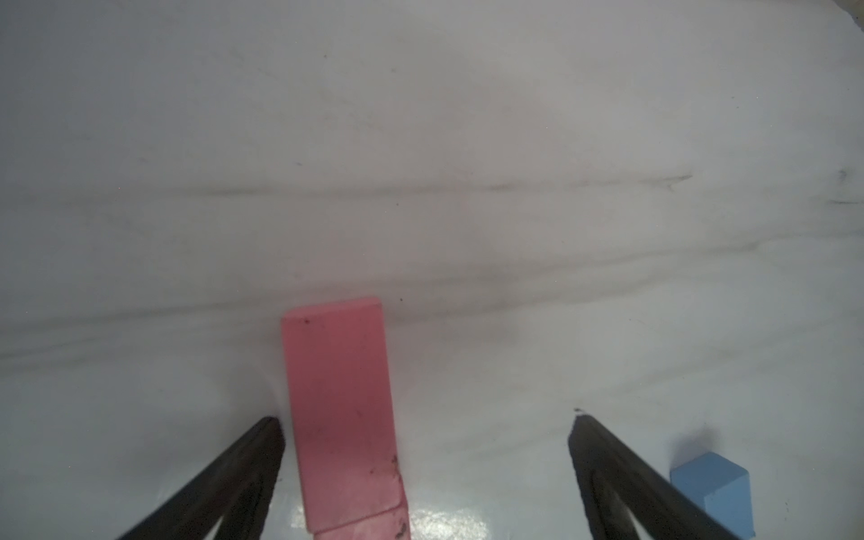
Give the horizontal offset in the image from the fingertips to the long pale pink brick at pixel (339, 397). Reply in plain English.
Measured left/right from the fingertips, the long pale pink brick at pixel (339, 397) sits 1.0in to the left.
Estimate the distance from the camera to the long pale pink brick at pixel (339, 397). Reply in plain English.
The depth at the long pale pink brick at pixel (339, 397) is 3.4in.
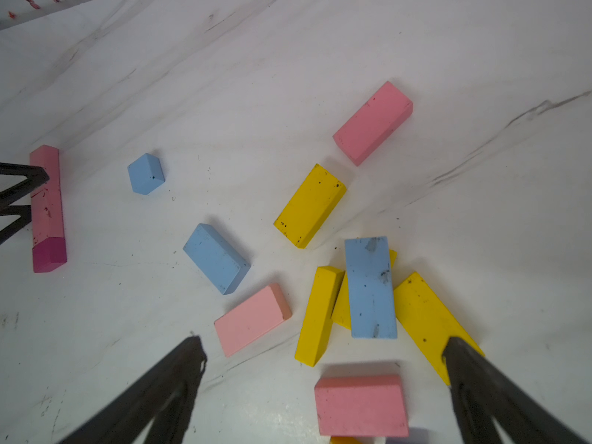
Give the horizontal offset in the image from the fingertips to the magenta block at pixel (49, 255). Reply in plain English.
Measured left/right from the fingertips, the magenta block at pixel (49, 255) sits 12.1in to the left.
Estimate the distance from the camera to the magenta block at pixel (49, 255). Reply in plain English.
The depth at the magenta block at pixel (49, 255) is 11.0in.
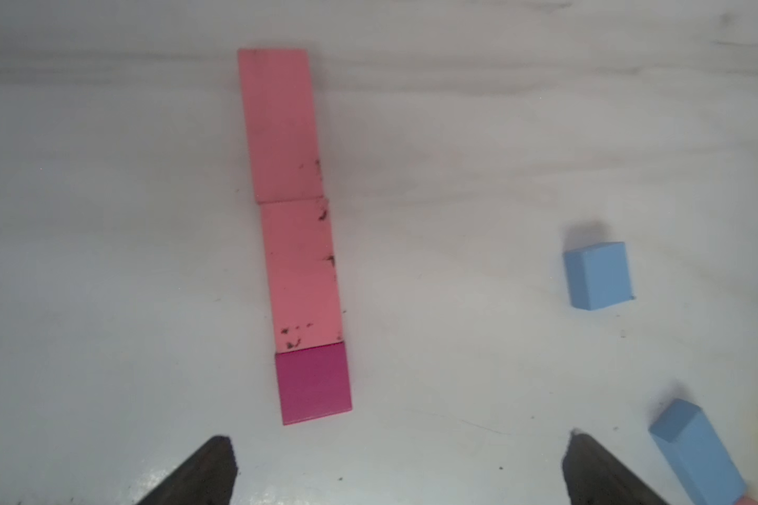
Give the horizontal offset in the image from the fingertips to the magenta square block at pixel (314, 383). Reply in plain English.
Measured left/right from the fingertips, the magenta square block at pixel (314, 383) sits 1.5in to the left.
Estimate the distance from the camera to the magenta square block at pixel (314, 383). Reply in plain English.
The depth at the magenta square block at pixel (314, 383) is 6.0in.
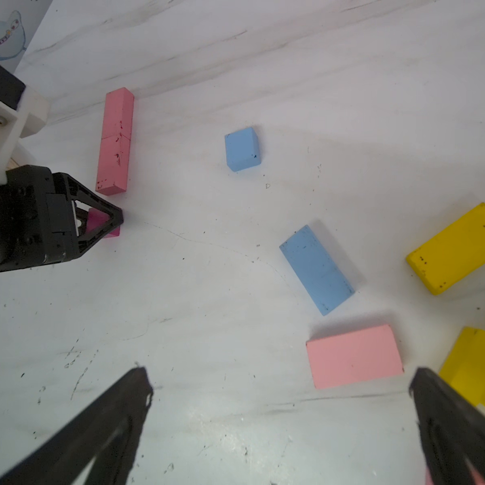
Give the horizontal offset in the image from the fingertips to the yellow oblong brick at pixel (461, 247). Reply in plain English.
Measured left/right from the fingertips, the yellow oblong brick at pixel (461, 247) sits 4.8in to the right.
Estimate the distance from the camera to the shorter pink brick at pixel (353, 356). Reply in plain English.
The depth at the shorter pink brick at pixel (353, 356) is 7.3in.
